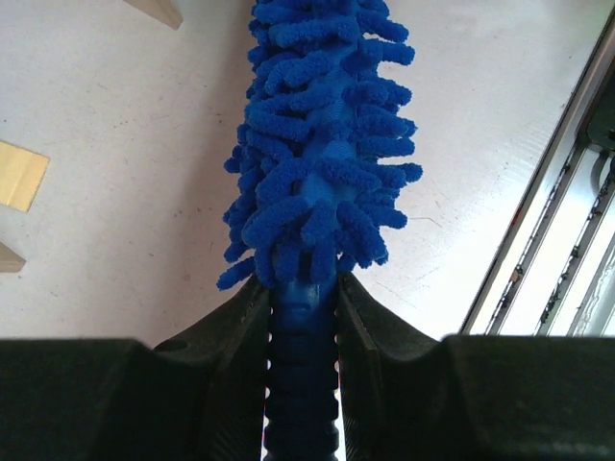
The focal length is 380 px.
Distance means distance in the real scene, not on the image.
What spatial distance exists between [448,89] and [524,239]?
12.7 cm

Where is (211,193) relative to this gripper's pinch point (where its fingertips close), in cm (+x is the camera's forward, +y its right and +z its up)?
(15.7, -7.6, 4.8)

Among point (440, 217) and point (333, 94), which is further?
point (440, 217)

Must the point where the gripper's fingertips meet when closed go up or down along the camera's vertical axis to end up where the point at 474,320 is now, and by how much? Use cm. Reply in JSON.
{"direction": "down", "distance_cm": 4.7}

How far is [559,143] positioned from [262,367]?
28.3cm

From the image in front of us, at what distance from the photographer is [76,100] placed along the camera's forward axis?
332mm

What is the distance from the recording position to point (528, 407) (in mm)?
30

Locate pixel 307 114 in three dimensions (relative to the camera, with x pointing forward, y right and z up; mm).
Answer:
(127, 0, 39)

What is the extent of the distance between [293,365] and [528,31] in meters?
0.31

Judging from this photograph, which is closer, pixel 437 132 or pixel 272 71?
pixel 272 71

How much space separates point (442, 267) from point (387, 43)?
7.27 inches

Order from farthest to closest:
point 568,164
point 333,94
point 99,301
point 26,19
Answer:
point 26,19, point 99,301, point 568,164, point 333,94

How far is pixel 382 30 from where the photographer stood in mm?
137

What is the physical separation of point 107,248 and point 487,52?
344 mm

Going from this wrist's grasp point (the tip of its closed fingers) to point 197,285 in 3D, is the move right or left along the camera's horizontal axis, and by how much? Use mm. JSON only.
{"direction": "left", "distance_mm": 86}

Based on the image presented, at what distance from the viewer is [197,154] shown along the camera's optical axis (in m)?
0.31

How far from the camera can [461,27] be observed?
0.966ft

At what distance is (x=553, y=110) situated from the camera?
0.28 meters

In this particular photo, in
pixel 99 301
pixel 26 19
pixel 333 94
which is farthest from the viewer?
pixel 26 19

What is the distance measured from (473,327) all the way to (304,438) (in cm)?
19.8

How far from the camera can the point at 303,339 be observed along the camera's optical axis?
0.12 metres

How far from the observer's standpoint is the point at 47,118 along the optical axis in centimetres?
33.4

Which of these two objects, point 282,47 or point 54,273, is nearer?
point 282,47

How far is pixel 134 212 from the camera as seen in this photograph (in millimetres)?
314

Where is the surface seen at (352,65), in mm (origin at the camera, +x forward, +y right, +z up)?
(132, 16, 58)

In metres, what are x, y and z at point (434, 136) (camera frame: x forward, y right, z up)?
(0.288, 0.097, 0.071)

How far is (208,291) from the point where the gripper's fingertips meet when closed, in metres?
0.17
